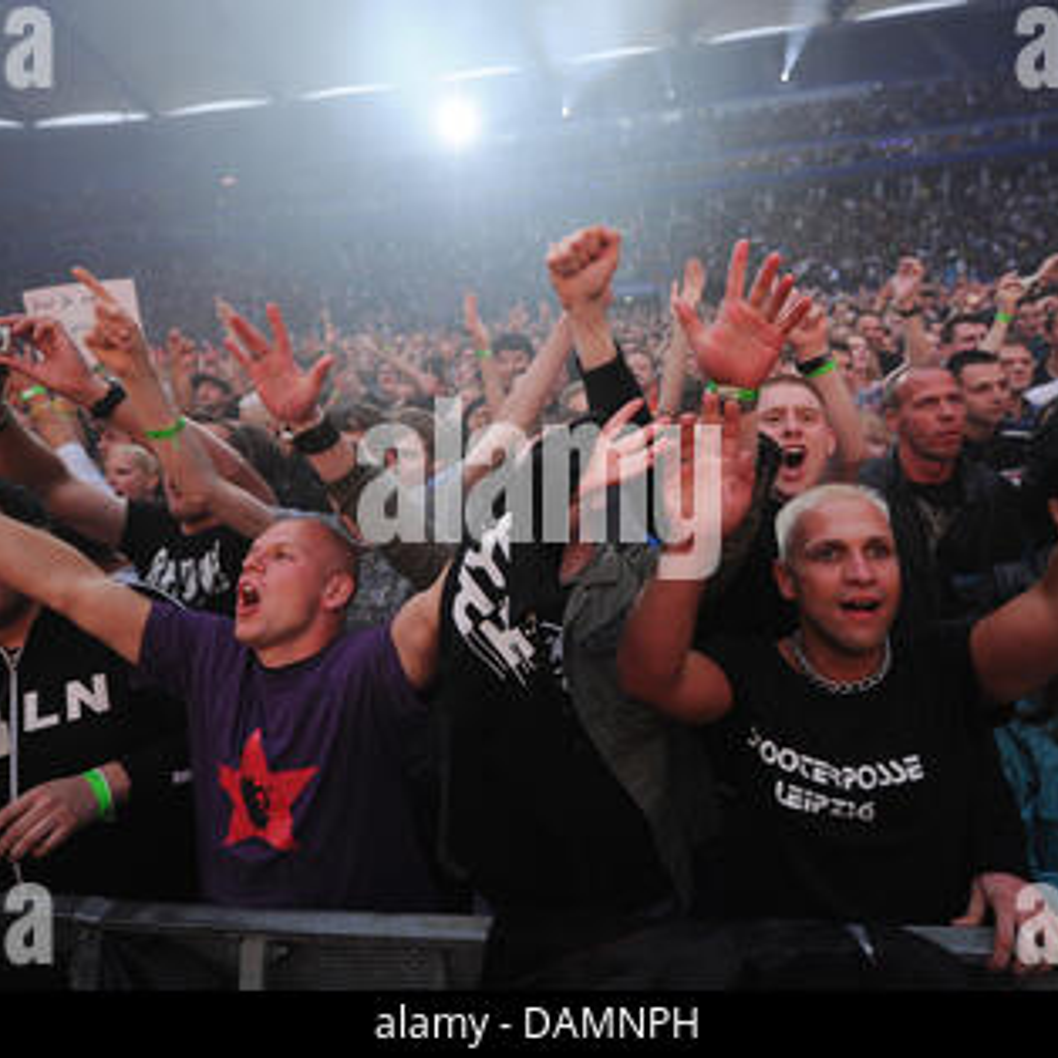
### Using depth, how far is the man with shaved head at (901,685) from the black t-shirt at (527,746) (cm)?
Roughly 44 centimetres in a straight line.

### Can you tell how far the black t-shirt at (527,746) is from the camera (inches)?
It's about 43 inches away.

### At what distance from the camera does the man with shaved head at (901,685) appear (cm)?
113 centimetres, roughly.

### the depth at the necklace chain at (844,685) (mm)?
Somewhere near 1138 millimetres.

